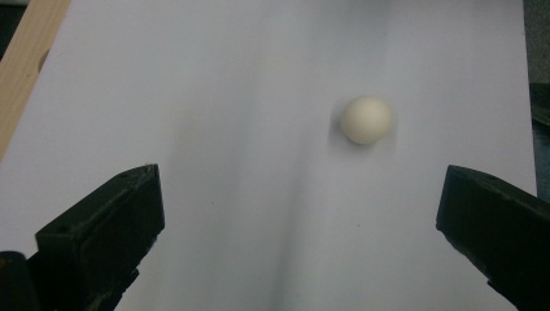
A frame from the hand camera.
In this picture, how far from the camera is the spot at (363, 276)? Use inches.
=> Somewhere near 8.5 inches.
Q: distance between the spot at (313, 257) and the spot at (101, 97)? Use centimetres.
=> They're about 27.4 centimetres apart.
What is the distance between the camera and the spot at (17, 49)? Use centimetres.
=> About 36.6 centimetres.
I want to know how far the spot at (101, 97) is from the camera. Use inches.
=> Roughly 11.9 inches.
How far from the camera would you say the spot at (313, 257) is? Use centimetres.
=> About 22.5 centimetres from the camera.
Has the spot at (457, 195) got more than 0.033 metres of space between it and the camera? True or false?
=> True
